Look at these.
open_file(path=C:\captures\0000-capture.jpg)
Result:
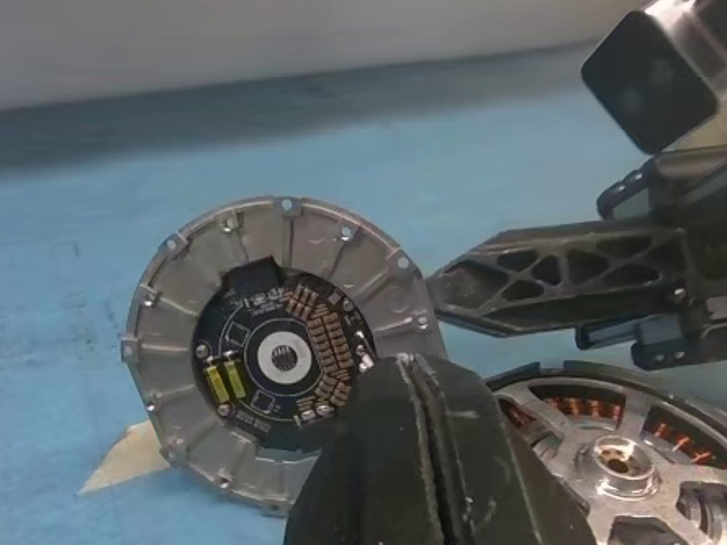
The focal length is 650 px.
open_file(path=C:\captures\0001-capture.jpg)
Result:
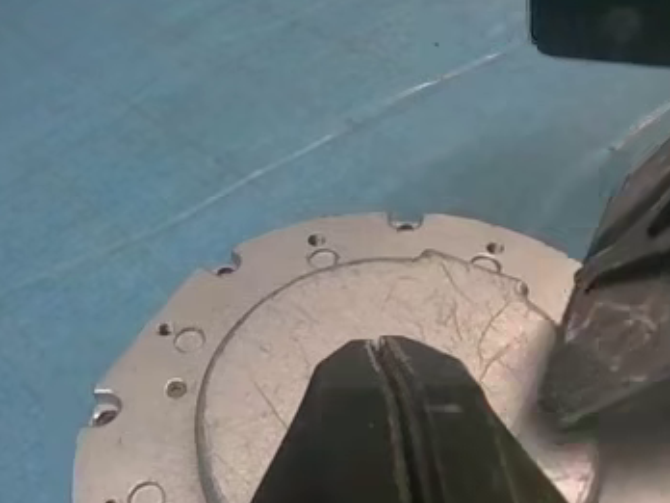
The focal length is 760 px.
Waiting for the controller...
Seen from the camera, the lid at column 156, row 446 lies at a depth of 11 cm.
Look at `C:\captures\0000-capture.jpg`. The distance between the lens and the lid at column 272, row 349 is 18 cm.
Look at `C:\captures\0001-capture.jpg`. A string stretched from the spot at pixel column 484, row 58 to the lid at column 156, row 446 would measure 19 cm.
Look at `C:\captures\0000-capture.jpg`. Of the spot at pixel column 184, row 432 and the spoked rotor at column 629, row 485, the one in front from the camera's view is the spoked rotor at column 629, row 485.
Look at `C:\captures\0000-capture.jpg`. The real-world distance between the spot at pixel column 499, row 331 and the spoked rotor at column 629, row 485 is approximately 6 cm.
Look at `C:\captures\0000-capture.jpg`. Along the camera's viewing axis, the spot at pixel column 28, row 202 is 40 cm out.
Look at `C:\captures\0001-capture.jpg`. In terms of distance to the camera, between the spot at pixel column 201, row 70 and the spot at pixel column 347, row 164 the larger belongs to the spot at pixel column 201, row 70.
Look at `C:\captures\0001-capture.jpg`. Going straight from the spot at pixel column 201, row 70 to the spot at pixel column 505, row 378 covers 20 cm.
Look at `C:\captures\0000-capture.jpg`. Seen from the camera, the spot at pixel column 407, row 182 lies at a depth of 43 cm.
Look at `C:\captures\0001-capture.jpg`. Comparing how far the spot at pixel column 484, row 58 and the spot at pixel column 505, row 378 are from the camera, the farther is the spot at pixel column 484, row 58.
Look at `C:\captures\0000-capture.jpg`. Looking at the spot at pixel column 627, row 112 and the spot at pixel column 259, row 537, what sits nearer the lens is the spot at pixel column 259, row 537.
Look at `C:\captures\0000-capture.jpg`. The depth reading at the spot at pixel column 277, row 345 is 18 cm.
